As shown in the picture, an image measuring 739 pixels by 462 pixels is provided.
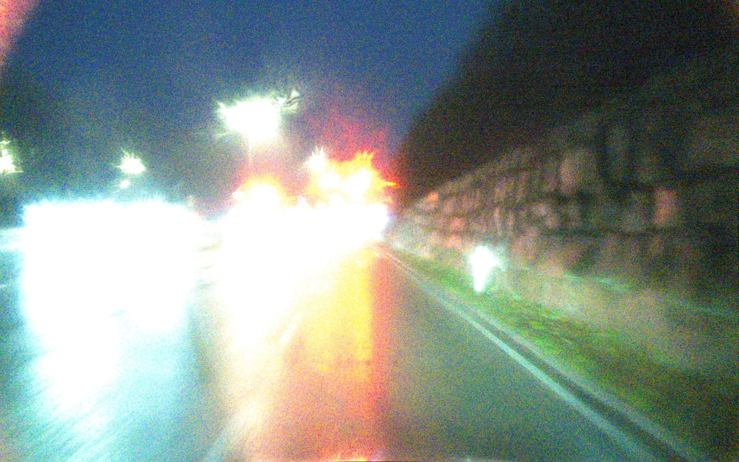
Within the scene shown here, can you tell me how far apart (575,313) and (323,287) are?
776 cm

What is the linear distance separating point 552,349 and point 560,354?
391 mm

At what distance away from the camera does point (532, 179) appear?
41.6 feet

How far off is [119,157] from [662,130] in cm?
2488

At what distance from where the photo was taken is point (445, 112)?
1286 inches

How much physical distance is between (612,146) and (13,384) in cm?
795

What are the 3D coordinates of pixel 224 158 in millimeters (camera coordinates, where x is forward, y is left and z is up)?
(28779, 7012, 3013)

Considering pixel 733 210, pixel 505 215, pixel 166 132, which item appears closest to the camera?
pixel 733 210

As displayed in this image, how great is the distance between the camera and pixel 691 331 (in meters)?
6.24

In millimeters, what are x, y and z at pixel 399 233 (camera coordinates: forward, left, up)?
(69255, -2708, -656)

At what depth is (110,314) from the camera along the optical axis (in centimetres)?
1044

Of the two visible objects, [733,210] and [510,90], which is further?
[510,90]

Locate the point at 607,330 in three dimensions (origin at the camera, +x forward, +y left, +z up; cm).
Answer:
(822, -307, -131)

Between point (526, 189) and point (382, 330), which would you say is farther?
point (526, 189)

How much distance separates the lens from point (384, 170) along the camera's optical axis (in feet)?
226

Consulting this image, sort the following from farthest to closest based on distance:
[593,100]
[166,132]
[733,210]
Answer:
[166,132] > [593,100] > [733,210]

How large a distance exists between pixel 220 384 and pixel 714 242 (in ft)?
16.7

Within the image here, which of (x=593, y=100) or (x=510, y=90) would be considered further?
(x=510, y=90)

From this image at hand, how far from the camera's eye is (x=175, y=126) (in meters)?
28.1

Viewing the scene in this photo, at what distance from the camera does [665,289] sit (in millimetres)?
6836

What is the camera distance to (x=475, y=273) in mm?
14214

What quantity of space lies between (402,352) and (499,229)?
7683 mm

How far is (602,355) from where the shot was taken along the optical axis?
7.04 m
